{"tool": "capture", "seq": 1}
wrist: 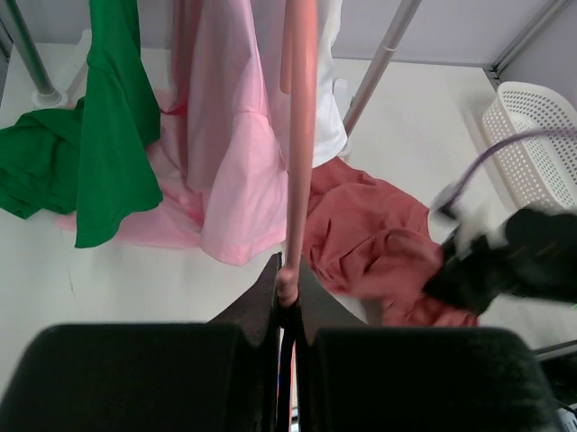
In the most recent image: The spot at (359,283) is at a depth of 567 mm.
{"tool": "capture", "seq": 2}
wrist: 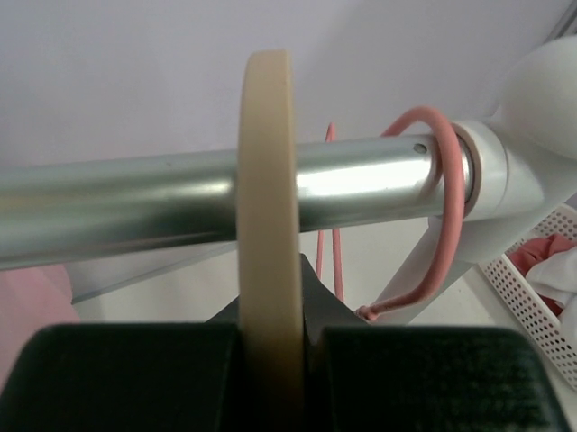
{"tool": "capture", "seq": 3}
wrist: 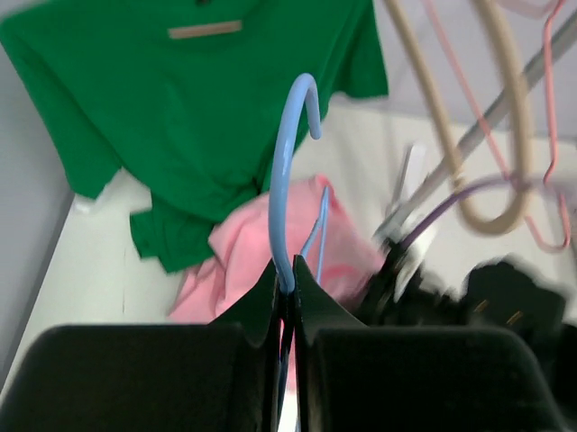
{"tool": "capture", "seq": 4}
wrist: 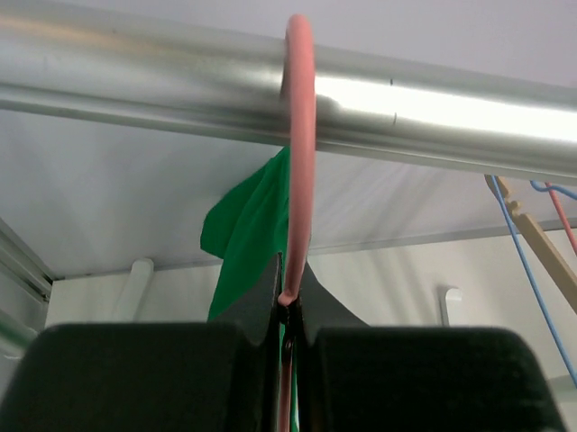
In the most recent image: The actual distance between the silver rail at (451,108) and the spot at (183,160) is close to 330 mm.
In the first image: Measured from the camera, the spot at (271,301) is 93 mm away.
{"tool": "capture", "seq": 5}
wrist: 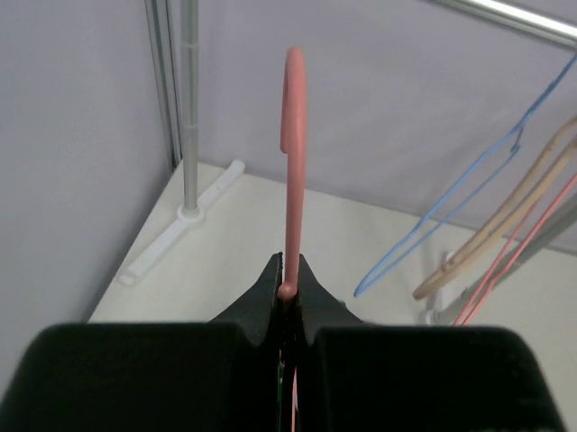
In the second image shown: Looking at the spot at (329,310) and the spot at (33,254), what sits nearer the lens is the spot at (33,254).
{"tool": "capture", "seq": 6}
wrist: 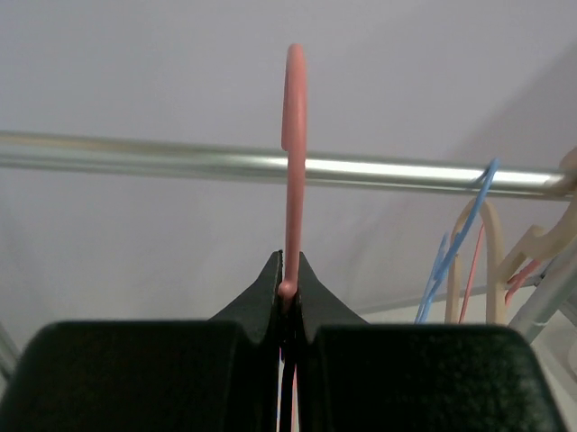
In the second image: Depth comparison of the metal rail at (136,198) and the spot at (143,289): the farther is the spot at (143,289).
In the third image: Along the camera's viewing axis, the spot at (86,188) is 522 mm out.
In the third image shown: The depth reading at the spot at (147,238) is 582 mm.
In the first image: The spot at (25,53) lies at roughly 502 mm from the camera.
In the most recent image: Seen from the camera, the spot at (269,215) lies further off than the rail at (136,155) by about 361 mm.
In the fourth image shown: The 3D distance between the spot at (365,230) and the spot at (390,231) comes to 59 mm.
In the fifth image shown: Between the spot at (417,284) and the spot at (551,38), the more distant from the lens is the spot at (417,284).
